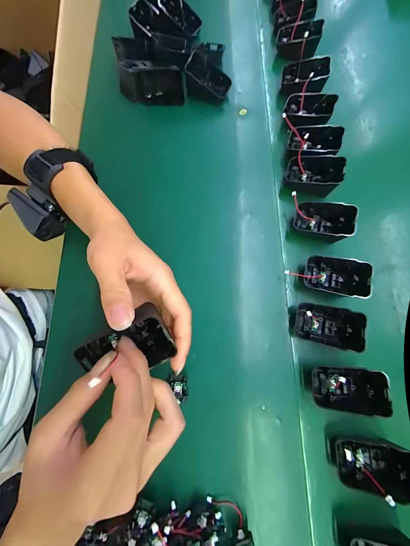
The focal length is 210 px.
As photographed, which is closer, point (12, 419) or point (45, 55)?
point (12, 419)

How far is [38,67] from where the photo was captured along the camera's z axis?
1.851 feet

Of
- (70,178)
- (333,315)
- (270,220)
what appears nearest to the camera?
(70,178)

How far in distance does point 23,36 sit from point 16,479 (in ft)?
2.957

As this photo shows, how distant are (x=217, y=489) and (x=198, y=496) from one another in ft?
0.066

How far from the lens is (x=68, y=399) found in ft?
0.470

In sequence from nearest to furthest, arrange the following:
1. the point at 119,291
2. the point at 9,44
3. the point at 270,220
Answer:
the point at 119,291, the point at 270,220, the point at 9,44

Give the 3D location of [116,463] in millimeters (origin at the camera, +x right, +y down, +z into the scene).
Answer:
(-50, 108, 119)

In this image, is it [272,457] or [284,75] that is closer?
[272,457]

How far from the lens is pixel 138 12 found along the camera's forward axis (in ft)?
1.128

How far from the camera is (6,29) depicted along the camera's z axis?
518 millimetres

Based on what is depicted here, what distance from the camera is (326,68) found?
310 mm

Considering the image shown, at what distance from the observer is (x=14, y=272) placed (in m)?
0.346

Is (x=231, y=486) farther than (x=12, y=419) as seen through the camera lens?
No

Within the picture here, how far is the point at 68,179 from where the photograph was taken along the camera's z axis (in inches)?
8.47

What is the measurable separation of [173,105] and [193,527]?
53.5cm

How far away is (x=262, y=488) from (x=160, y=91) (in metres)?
0.540

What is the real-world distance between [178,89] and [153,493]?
1.699ft

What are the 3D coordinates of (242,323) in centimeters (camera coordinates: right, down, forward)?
(4.6, 6.1, 25.9)

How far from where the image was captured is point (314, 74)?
310mm

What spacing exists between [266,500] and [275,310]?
19.3 cm

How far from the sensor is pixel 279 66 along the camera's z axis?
1.193ft

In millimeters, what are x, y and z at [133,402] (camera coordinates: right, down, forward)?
(-43, 78, 128)
